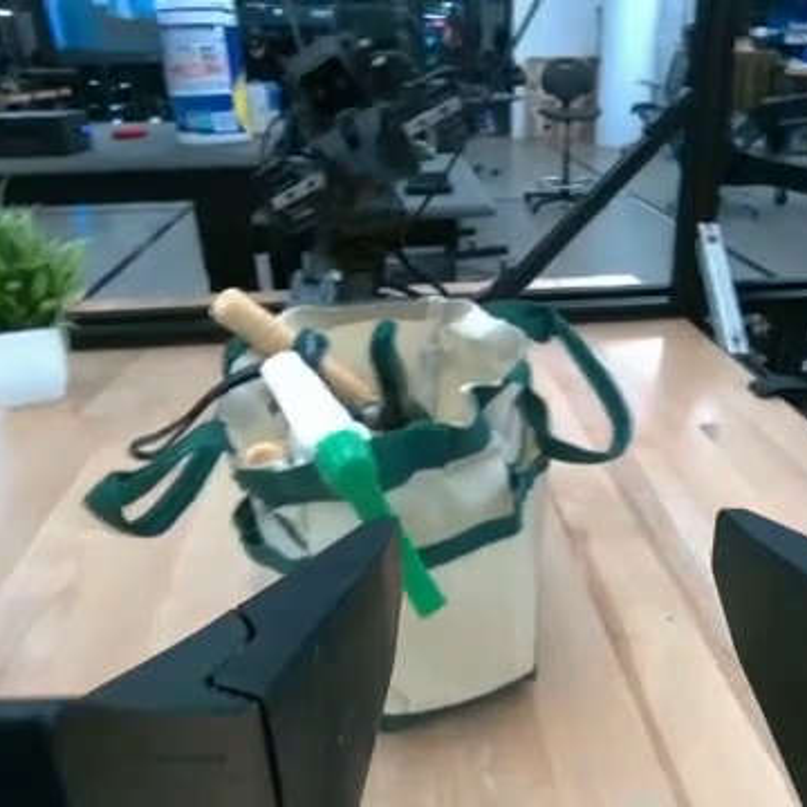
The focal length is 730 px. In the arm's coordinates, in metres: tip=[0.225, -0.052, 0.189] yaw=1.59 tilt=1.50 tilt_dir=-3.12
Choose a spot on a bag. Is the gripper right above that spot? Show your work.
Bag: at (462, 460)
Going straight down, the gripper lands: below the picture
Offset right in the picture ≈ -0.019 m
Offset up in the picture ≈ 0.137 m
Picture right, in the arm's axes = (cos(yaw), sin(yaw)) = (cos(1.59), sin(1.59)) = (-0.019, 1.000)
Picture up, in the arm's axes = (-sin(yaw), cos(yaw)) = (-1.000, -0.019)
Move = offset right × picture right + offset up × picture up = -0.019 × (-0.019, 1.000) + 0.137 × (-1.000, -0.019) = (-0.137, -0.022) m
Target = tip + move = (0.225, -0.052) + (-0.137, -0.022) = (0.088, -0.074) m
Length of the move = √((-0.137)² + (-0.022)²) = 0.139 m
Lined up (within 0.02 m)? 0.139 ≥ 0.02, so no
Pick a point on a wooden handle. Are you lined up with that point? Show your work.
Wooden handle: at (238, 312)
Going straight down, the gripper lands: below the picture
Offset right in the picture ≈ -0.127 m
Offset up in the picture ≈ 0.233 m
Picture right, in the arm's axes = (cos(yaw), sin(yaw)) = (cos(1.59), sin(1.59)) = (-0.019, 1.000)
Picture up, in the arm's axes = (-sin(yaw), cos(yaw)) = (-1.000, -0.019)
Move = offset right × picture right + offset up × picture up = -0.127 × (-0.019, 1.000) + 0.233 × (-1.000, -0.019) = (-0.231, -0.131) m
Target = tip + move = (0.225, -0.052) + (-0.231, -0.131) = (-0.006, -0.183) m
Length of the move = √((-0.231)² + (-0.131)²) = 0.266 m
Lined up (within 0.02 m)? 0.266 ≥ 0.02, so no
